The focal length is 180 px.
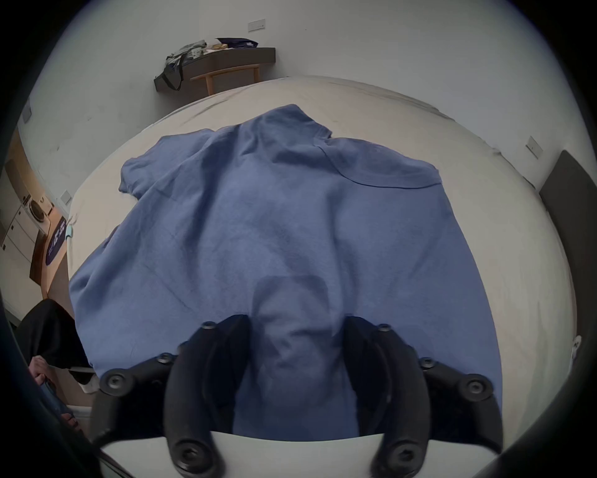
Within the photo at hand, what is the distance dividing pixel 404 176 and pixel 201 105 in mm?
645

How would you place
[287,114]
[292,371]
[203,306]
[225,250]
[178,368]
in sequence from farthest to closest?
[287,114]
[225,250]
[203,306]
[292,371]
[178,368]

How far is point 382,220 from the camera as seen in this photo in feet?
0.49

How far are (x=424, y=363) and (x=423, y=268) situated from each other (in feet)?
0.29

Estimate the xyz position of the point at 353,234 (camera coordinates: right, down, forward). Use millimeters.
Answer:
(45, -4, 142)

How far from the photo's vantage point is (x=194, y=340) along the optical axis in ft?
0.22

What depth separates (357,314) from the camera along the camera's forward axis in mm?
107

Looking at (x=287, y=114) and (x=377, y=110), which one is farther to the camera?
(x=377, y=110)

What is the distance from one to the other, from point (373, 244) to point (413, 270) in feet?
0.13

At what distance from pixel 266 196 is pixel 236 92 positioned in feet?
2.21

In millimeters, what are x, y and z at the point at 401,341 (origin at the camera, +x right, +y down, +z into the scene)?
(51, 51, 70)

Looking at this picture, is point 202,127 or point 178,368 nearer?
point 178,368

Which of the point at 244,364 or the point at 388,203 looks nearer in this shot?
the point at 244,364

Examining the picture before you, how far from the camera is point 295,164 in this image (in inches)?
7.10

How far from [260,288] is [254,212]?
67 mm

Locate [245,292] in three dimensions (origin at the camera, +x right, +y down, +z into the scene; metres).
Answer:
(-0.036, 0.035, 0.114)

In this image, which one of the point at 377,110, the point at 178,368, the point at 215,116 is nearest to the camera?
the point at 178,368

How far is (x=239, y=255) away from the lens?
0.423 ft

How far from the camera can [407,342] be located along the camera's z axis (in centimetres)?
9.4

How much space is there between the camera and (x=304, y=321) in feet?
0.33

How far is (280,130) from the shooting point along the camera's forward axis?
19.6cm

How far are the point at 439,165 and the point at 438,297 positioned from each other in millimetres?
249

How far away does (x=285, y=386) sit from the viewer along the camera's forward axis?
0.08 metres
